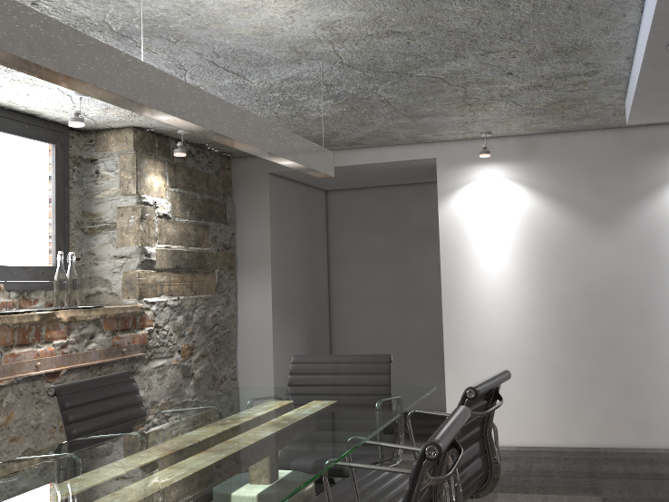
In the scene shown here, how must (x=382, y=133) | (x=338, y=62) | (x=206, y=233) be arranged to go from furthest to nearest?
(x=206, y=233) > (x=382, y=133) > (x=338, y=62)

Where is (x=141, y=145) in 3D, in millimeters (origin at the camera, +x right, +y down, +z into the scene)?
(-1175, -647, 4974)

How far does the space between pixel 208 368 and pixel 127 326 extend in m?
1.04

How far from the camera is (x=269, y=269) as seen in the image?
6096 millimetres

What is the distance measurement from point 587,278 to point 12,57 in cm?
448

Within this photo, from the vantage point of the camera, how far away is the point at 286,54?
3.46 m

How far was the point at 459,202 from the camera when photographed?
5.67 meters

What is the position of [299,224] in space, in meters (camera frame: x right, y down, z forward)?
(-0.29, -0.22, 6.72)

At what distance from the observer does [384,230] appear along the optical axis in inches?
285

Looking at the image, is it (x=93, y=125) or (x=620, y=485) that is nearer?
(x=620, y=485)

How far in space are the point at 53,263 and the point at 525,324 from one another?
3.06 meters

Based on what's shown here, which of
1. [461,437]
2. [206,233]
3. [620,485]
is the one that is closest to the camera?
[461,437]

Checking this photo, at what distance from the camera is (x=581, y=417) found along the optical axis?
17.6 ft

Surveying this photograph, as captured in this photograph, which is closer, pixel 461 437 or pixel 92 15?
pixel 461 437

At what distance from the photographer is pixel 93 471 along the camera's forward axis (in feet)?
6.82

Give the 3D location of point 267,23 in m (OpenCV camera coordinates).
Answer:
(-0.25, -0.86, 3.03)

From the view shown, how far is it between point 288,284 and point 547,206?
2.15 meters

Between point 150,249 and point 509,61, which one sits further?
point 150,249

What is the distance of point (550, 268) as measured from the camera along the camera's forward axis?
5.46 meters

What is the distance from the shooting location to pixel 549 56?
3.56 metres

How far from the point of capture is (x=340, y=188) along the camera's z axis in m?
7.33

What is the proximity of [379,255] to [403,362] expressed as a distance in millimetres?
976

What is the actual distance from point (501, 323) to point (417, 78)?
2258mm
